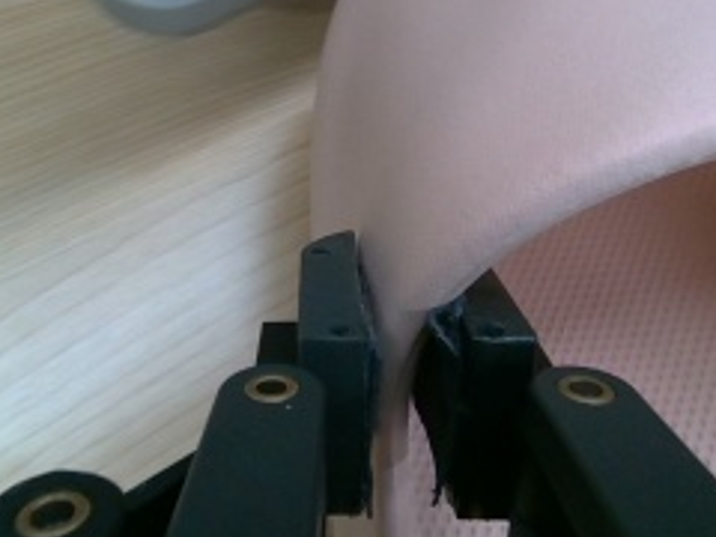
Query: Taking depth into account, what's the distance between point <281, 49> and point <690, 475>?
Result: 179 mm
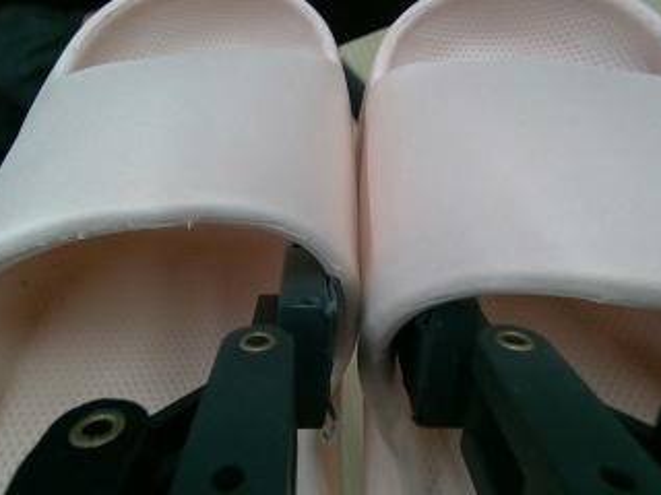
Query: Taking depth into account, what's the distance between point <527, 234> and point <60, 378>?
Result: 123 mm
